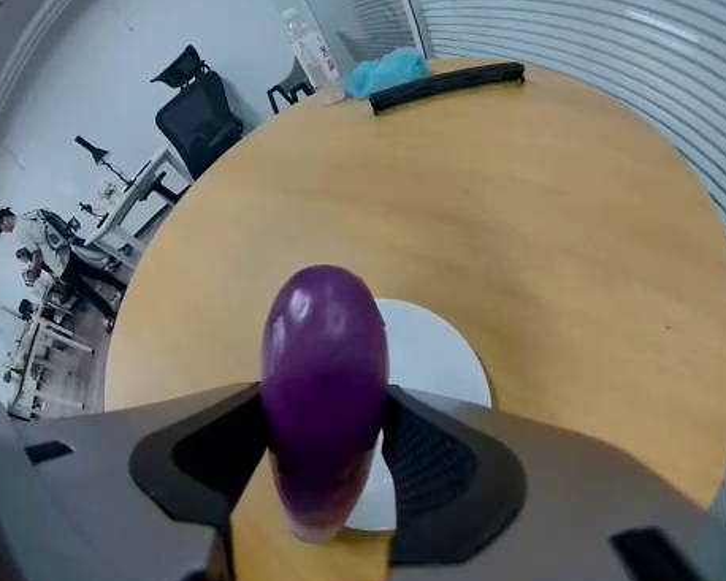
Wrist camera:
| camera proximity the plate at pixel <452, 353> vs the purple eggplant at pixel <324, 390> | The purple eggplant |
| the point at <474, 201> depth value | 22.1 cm |
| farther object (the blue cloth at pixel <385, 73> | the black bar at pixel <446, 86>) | The blue cloth |
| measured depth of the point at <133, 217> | 254.4 cm |
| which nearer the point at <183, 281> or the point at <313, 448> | The point at <313, 448> |
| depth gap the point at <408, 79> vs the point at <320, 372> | 29.8 cm |
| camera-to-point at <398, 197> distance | 25.7 cm |
